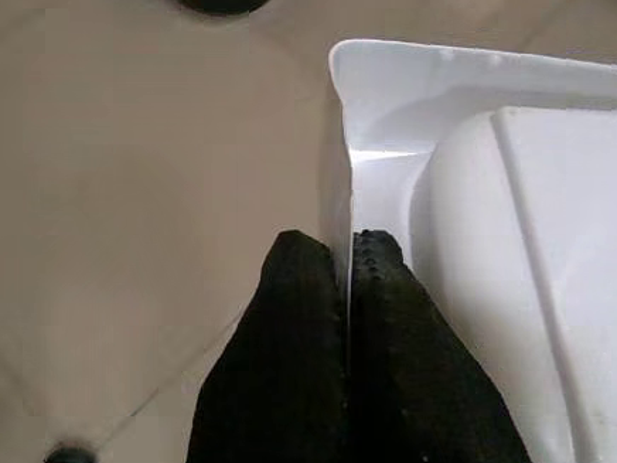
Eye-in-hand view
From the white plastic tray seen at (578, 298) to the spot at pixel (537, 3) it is 35.5 inches.
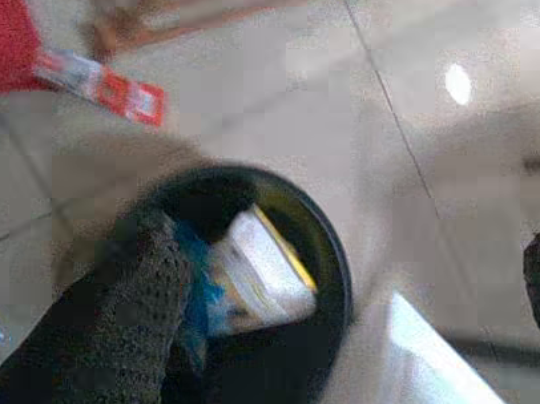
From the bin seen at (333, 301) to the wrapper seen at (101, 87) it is 14.5 inches.
